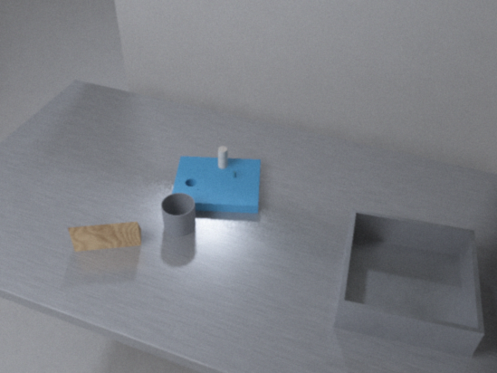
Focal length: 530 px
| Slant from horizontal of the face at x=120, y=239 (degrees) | 90 |
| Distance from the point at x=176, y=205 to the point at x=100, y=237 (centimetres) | 15.9 |
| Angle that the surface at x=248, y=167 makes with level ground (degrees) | 0 |
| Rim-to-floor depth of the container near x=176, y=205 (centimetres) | 5.3 |
